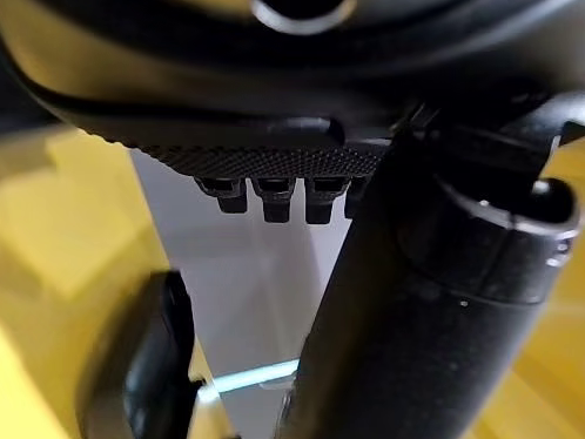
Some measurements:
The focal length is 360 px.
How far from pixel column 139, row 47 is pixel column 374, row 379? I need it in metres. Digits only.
0.067
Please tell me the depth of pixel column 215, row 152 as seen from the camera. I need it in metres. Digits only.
0.077
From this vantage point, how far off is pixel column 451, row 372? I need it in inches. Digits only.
2.4
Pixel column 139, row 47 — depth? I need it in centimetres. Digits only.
5.0
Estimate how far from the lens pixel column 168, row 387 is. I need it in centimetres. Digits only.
39.7
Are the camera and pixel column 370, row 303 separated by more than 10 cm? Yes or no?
no
